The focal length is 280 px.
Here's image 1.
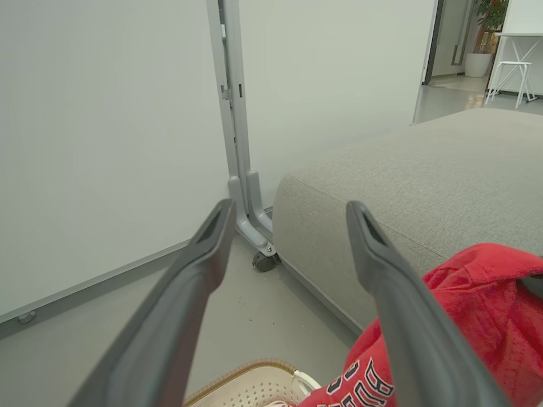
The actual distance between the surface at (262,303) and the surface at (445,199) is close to 49.3 cm.
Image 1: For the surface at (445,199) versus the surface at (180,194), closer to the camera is the surface at (445,199).
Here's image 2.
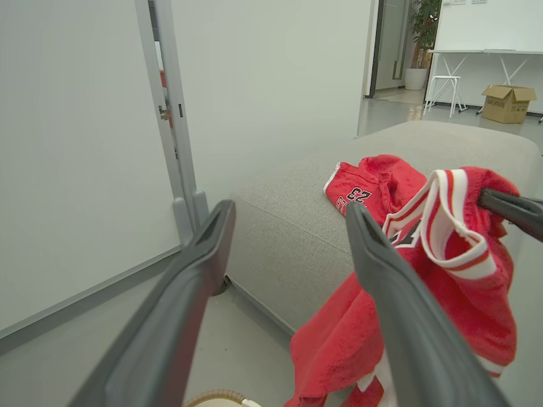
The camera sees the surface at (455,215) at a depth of 13.2 cm.
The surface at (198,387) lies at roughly 57.3 cm from the camera.
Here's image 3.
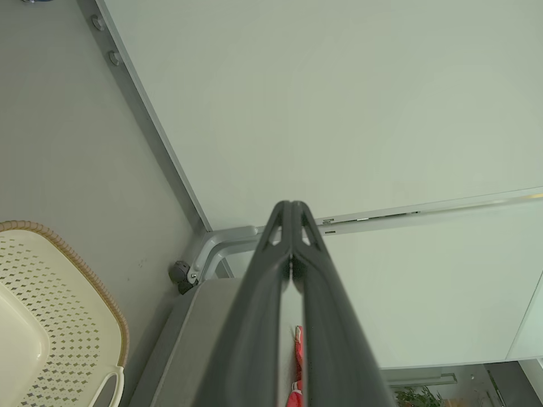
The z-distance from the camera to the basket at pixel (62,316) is 46.2 cm.
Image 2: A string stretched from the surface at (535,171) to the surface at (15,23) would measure 129.7 cm.
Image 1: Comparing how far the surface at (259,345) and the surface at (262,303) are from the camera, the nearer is the surface at (259,345).
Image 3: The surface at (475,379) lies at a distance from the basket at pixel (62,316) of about 576.0 cm.
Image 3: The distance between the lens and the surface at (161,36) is 63.7 cm.
